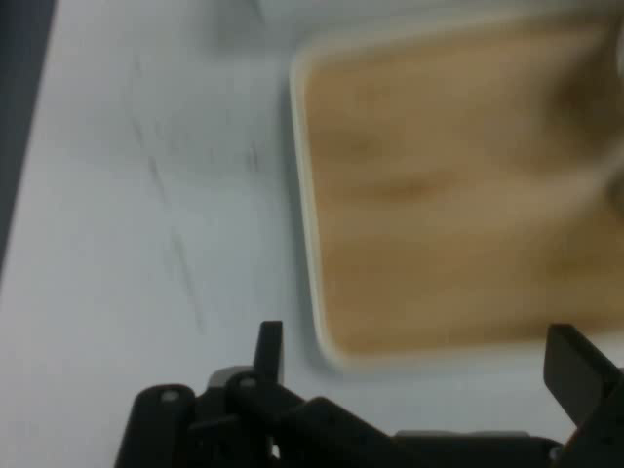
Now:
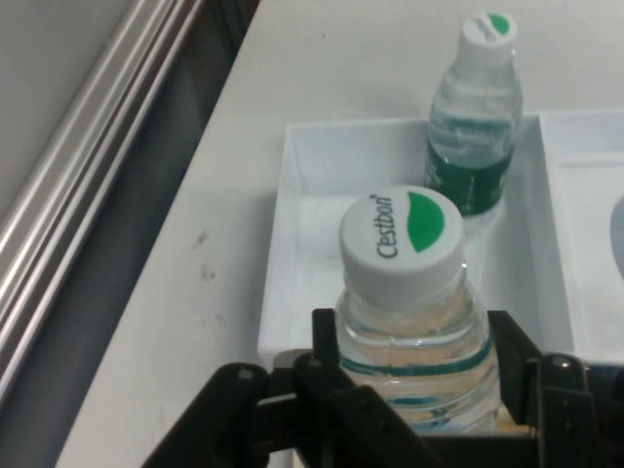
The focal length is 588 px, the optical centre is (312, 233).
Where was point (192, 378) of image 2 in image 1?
[159, 39]
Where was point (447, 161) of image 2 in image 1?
out of view
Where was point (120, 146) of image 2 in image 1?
out of view
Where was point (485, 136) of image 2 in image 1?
out of view
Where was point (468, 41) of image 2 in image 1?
out of view
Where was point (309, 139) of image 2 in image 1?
out of view
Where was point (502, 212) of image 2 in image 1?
out of view
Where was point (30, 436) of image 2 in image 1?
[2, 148]
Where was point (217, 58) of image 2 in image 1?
out of view
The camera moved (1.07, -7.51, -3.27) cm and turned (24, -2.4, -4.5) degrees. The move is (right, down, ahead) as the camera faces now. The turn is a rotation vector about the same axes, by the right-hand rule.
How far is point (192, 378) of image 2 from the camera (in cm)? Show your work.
In image 1: (159, 39)
Lens distortion: small
Without the rotation = (159, 39) rotated by (-24, 2.4, 4.5) degrees = (197, 283)
Parallax in y = 283 − 378 = -95 px
Pixels from centre = 283 − 233 = 50 px
Depth = (focal length × move down − pixels from centre × move ahead) ÷ parallax = (588 × (-7.51) − 50 × (-3.27)) ÷ (-95) = (-4415.88 − (-163.5)) ÷ (-95) = -4252.38 ÷ (-95) = 44.8 cm
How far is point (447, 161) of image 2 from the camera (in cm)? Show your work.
In image 1: out of view, so can't triangulate
Depth ≈ 41.1 cm
